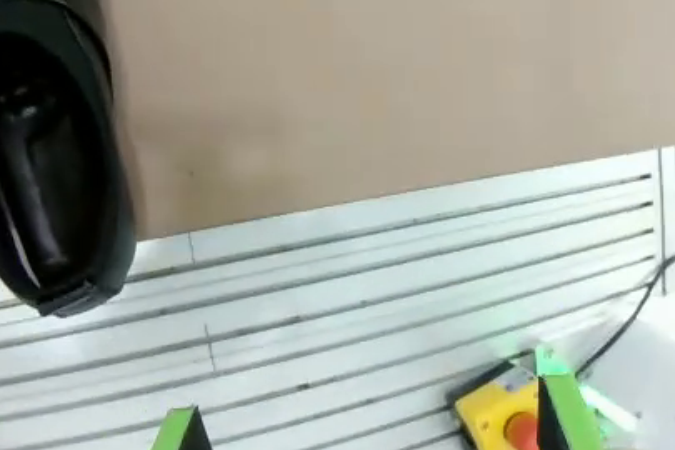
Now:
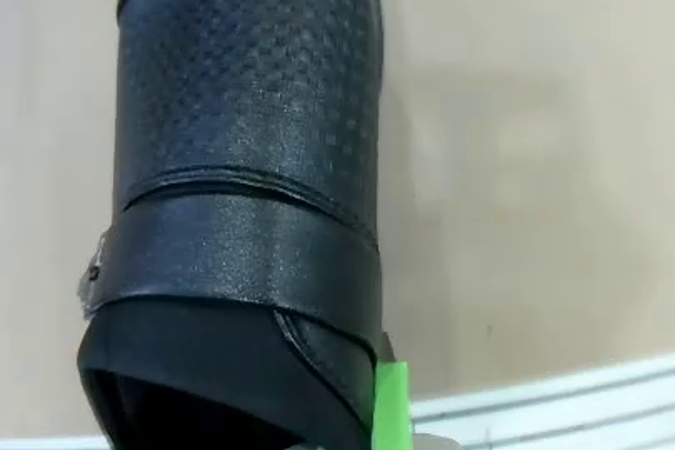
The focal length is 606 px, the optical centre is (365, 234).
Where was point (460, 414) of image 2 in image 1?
[178, 305]
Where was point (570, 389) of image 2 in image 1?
[280, 280]
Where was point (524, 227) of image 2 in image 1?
[216, 80]
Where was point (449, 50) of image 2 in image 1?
out of view
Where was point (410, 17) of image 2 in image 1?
out of view
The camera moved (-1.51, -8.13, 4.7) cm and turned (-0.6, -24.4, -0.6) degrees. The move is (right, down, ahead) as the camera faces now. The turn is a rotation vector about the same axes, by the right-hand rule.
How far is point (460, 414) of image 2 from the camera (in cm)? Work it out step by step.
Same point in image 1: (178, 305)
Lens distortion: too large to triangulate
Depth ≈ 42.6 cm
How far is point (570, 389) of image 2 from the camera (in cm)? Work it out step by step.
Same point in image 1: (280, 280)
Lens distortion: too large to triangulate
Depth ≈ 41.7 cm
